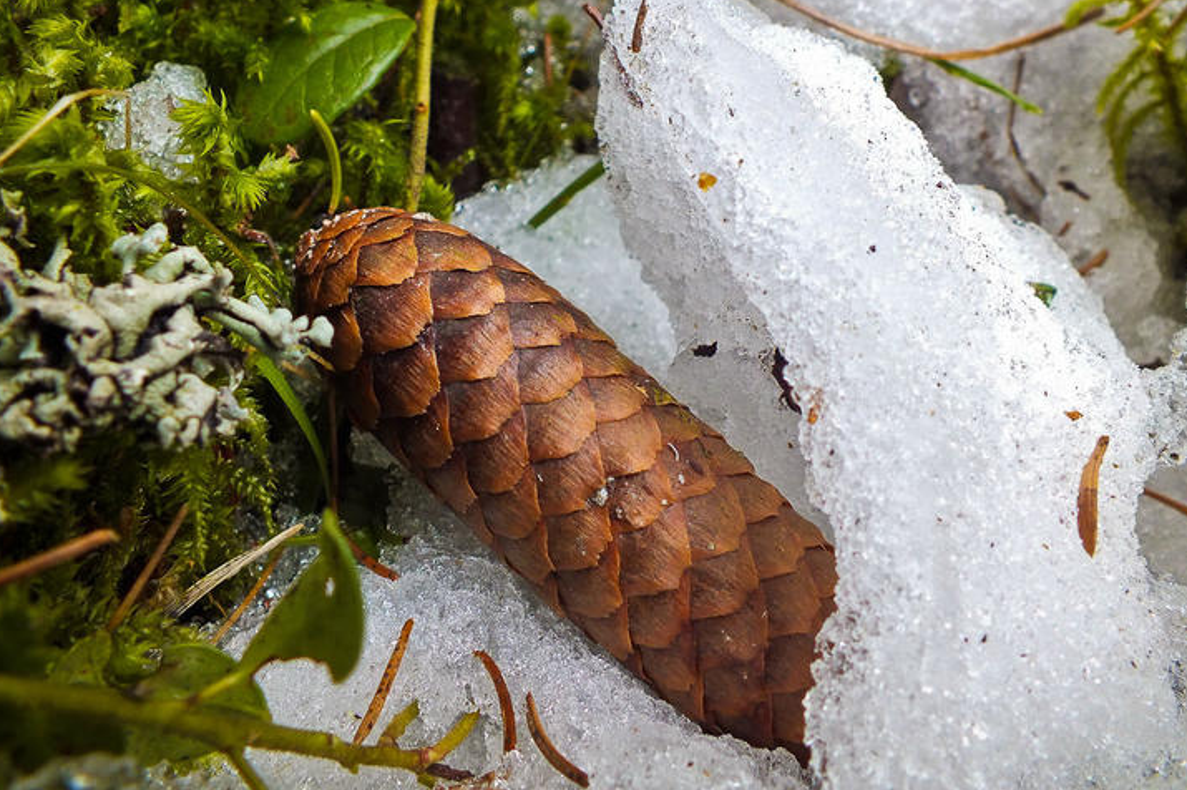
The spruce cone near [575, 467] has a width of 3 centimeters.
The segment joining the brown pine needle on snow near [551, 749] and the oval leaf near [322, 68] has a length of 11 centimeters.
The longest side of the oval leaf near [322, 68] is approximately 3 centimeters.
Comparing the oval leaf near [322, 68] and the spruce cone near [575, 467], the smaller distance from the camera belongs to the spruce cone.
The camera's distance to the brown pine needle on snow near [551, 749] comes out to 14 centimeters.
